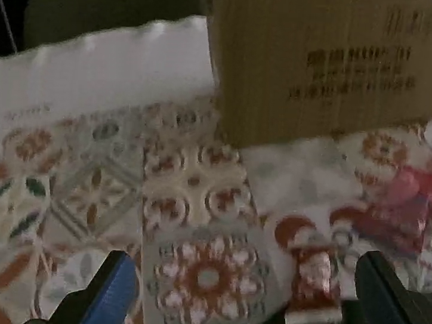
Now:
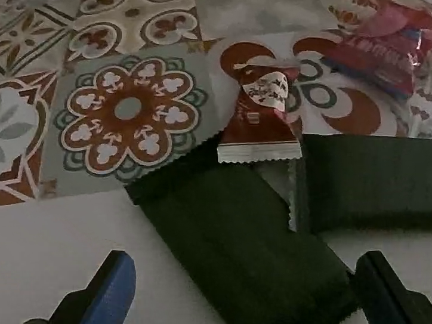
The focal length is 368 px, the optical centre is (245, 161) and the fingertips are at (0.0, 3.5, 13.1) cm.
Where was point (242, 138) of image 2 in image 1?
[301, 308]
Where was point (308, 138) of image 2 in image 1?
[346, 302]
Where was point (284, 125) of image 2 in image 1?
[329, 298]
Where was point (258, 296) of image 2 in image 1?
out of view
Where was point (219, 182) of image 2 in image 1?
out of view
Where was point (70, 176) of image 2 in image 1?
out of view
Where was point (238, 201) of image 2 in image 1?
out of view
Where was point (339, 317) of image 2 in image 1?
out of view
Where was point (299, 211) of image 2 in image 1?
out of view
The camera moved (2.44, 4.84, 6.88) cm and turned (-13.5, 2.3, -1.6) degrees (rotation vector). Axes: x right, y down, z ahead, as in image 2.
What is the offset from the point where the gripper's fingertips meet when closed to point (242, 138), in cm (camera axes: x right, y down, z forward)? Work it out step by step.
In image 1: (301, 308)
Lens distortion: too large to triangulate
Depth ~ 15.2 cm
Right of the camera = (x - centre x) * depth / focal length = (242 - 245) * 15.2 / 368 = -0.1 cm
Down from the camera = (y - centre y) * depth / focal length = (138 - 161) * 15.2 / 368 = -0.9 cm
From the fingertips = (right, down, depth) - fingertips = (-0.1, -0.9, 15.2) - (0.0, 3.5, 13.1) = (-0.1, -4.4, 2.1) cm
Is that point where the fingertips would close? no
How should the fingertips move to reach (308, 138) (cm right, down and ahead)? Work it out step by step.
In image 1: (346, 302)
Lens distortion: too large to triangulate
Depth ~ 16.2 cm
Right of the camera = (x - centre x) * depth / focal length = (308 - 245) * 16.2 / 368 = 2.8 cm
Down from the camera = (y - centre y) * depth / focal length = (138 - 161) * 16.2 / 368 = -1.0 cm
From the fingertips = (right, down, depth) - fingertips = (2.8, -1.0, 16.2) - (0.0, 3.5, 13.1) = (2.8, -4.5, 3.1) cm
Is that point where the fingertips would close? no
